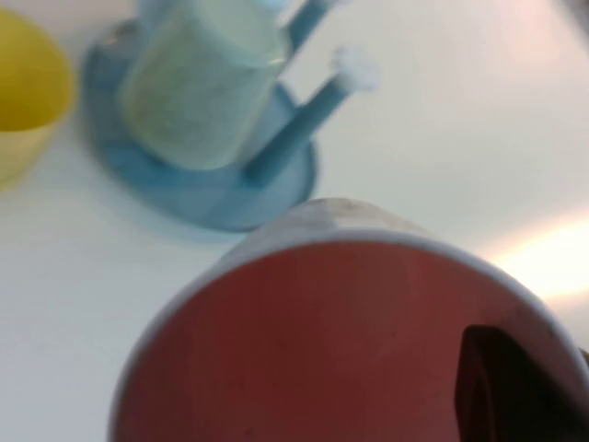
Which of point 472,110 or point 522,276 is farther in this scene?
point 472,110

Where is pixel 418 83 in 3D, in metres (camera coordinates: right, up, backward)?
(0.143, 0.164, -0.629)

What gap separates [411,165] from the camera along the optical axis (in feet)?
1.82

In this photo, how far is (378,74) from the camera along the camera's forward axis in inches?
23.53

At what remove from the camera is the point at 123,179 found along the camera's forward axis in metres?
0.38

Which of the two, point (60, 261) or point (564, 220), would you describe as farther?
point (564, 220)

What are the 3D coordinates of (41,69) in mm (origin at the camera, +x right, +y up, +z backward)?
(-137, 88, -309)

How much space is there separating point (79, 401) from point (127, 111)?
0.16m

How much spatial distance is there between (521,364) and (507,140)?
2.076 ft

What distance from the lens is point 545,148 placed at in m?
0.71

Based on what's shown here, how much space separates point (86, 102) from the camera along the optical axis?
15.57 inches

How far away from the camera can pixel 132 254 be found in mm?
363

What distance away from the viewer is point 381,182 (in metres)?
0.52

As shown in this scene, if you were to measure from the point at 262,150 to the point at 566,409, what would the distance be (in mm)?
347

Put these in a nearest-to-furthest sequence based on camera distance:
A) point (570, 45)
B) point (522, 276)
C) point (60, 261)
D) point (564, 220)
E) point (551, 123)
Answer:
point (60, 261)
point (522, 276)
point (564, 220)
point (551, 123)
point (570, 45)

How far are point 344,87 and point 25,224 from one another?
0.21 m

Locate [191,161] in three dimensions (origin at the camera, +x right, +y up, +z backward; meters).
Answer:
(-0.059, 0.040, -0.329)

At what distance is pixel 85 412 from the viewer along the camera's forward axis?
310 millimetres

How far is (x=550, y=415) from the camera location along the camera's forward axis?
0.258 ft

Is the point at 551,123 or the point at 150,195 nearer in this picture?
the point at 150,195

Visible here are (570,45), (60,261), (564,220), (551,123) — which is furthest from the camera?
(570,45)

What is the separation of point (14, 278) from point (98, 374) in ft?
0.24

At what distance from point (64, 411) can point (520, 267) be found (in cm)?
44.9
